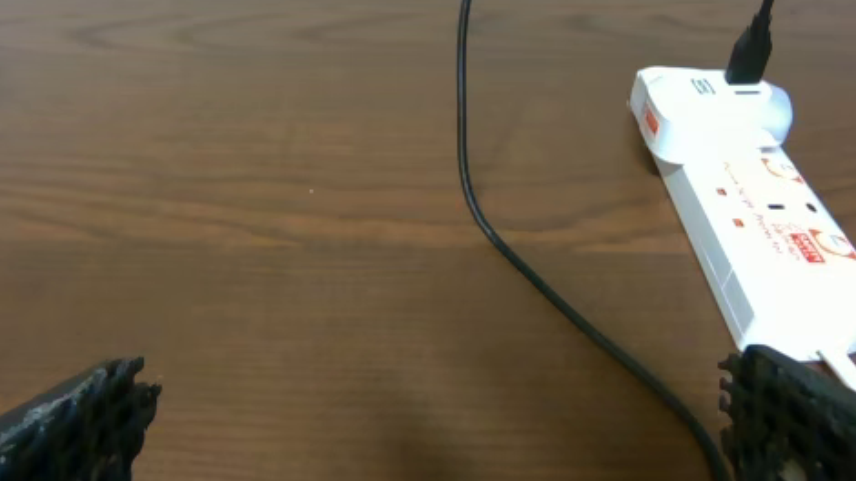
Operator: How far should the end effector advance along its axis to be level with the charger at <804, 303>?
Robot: 0.124 m
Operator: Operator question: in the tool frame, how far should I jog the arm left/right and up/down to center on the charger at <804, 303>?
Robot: Right 0.152 m / down 0.066 m
